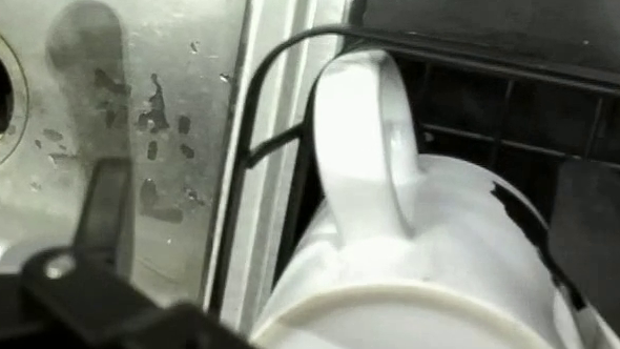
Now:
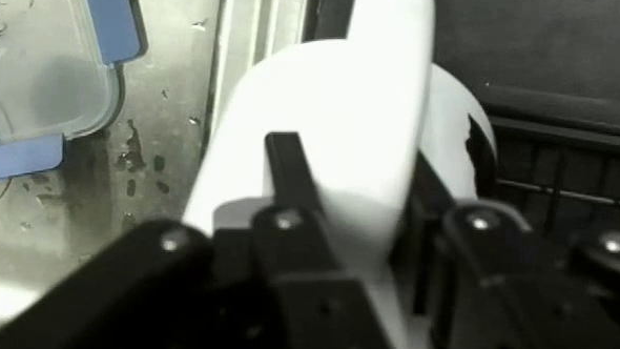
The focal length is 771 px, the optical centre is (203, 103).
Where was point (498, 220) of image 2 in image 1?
on the gripper
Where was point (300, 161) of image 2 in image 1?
moved
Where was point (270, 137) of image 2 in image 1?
moved
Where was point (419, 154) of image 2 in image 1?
moved
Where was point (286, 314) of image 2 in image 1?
on the gripper
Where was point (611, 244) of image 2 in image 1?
on the gripper
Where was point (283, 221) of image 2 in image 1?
on the gripper
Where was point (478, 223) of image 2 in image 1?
on the gripper
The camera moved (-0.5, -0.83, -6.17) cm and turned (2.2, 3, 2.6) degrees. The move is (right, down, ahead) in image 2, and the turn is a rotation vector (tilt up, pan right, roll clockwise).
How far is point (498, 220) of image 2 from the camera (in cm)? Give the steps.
Match in image 1: it moves with the camera, so can't triangulate
Depth ≈ 12.6 cm
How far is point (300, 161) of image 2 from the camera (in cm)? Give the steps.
Match in image 1: it moved, so can't triangulate
Depth ≈ 15.0 cm
